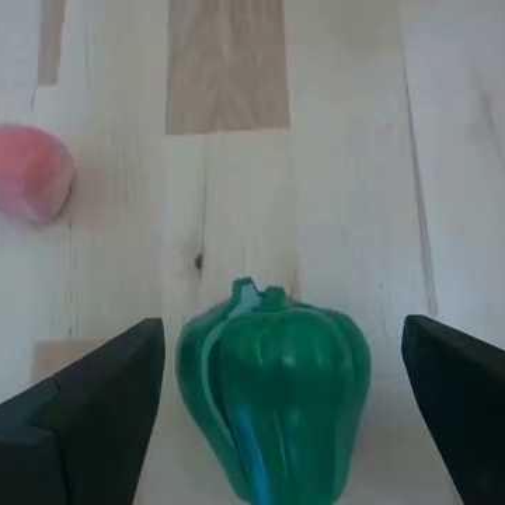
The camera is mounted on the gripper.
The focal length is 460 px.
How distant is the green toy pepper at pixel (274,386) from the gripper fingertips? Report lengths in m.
0.013 metres, roughly.
